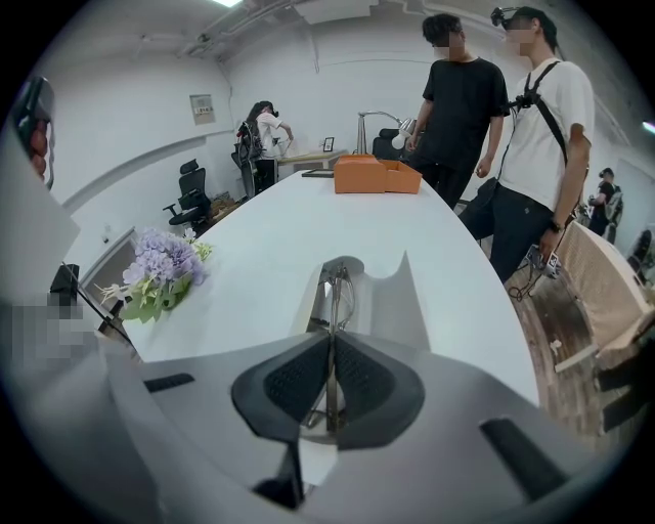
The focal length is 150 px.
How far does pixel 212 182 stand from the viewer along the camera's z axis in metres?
2.218

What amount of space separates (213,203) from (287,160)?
1549mm

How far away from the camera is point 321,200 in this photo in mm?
393

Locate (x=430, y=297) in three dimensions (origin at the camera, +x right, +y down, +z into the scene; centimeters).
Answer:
(11.1, 4.8, 15.4)

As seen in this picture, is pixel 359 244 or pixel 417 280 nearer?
pixel 417 280

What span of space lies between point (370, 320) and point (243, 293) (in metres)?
0.161

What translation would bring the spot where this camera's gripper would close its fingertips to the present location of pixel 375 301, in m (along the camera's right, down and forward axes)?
(0.052, -0.004, 0.050)

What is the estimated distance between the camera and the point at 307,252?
0.759ft

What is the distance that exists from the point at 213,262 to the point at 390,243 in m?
0.305

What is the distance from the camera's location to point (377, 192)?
16.00 inches

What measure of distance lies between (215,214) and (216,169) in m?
0.934

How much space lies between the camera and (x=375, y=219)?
29.1 centimetres

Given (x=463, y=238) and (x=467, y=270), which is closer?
(x=467, y=270)

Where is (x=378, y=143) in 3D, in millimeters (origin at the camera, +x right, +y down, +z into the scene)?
(674, -1674, 1927)

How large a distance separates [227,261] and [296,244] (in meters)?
0.124

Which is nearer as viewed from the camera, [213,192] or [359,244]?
[359,244]

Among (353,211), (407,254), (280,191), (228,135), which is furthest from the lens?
(228,135)

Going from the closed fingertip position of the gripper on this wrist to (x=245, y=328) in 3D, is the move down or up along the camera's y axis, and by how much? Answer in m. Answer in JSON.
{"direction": "down", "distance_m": 0.027}

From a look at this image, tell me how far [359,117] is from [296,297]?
0.702m

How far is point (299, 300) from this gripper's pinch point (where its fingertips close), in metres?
0.070

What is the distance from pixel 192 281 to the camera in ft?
0.638

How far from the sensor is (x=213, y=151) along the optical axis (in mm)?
2031

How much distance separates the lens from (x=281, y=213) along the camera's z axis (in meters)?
0.349

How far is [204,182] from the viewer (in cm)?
176.4

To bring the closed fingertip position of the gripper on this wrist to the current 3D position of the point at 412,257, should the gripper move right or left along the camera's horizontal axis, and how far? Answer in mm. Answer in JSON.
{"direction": "right", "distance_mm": 122}

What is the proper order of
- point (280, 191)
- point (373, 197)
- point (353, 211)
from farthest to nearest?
1. point (280, 191)
2. point (373, 197)
3. point (353, 211)

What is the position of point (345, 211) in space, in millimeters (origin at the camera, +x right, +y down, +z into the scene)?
(28, -98, 329)
